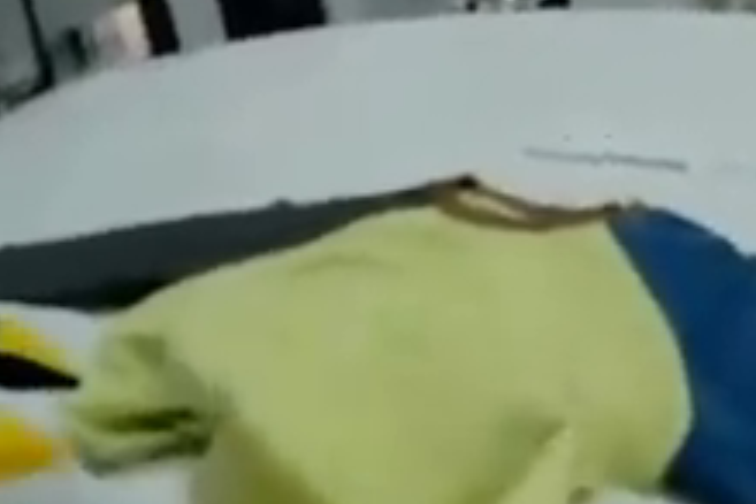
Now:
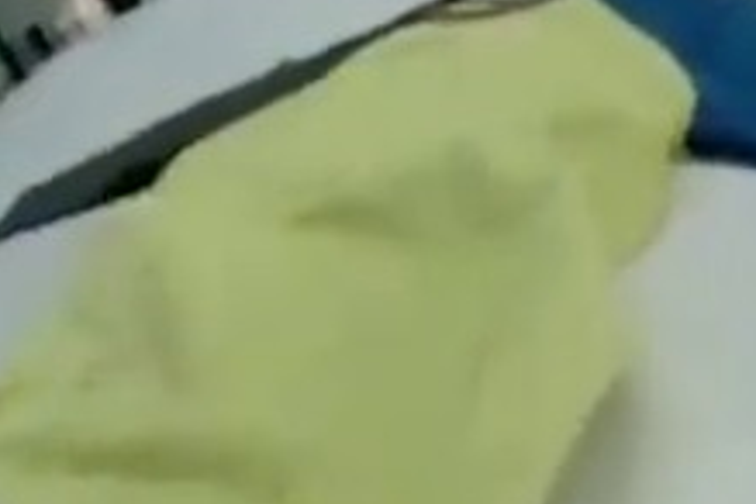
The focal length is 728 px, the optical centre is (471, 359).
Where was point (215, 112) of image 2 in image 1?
[212, 240]
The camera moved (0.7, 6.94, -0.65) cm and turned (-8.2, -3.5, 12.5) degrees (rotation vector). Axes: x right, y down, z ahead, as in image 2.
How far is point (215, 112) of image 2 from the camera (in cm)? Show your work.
Match in image 1: (212, 240)
Lens distortion: too large to triangulate
Depth ≈ 51.1 cm
